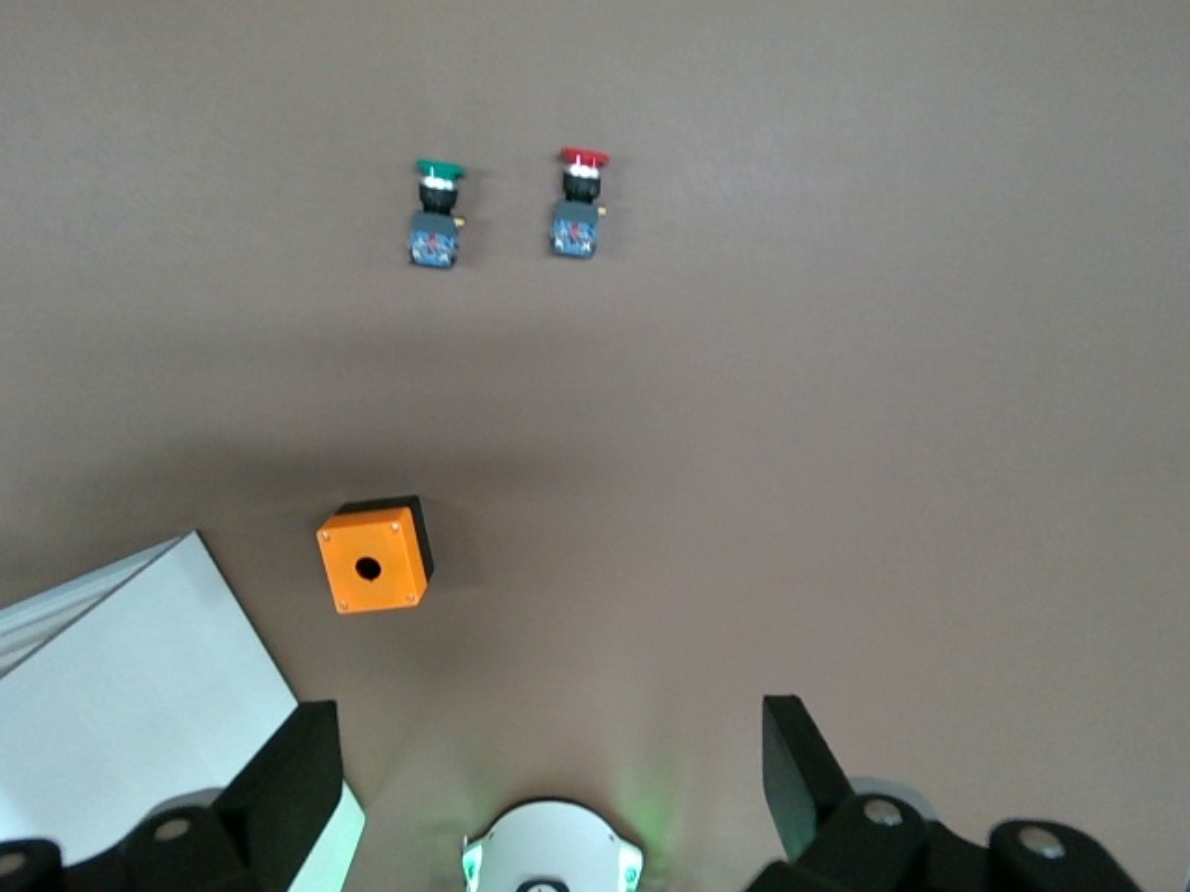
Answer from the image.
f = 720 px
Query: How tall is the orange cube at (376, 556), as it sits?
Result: 6.3 centimetres
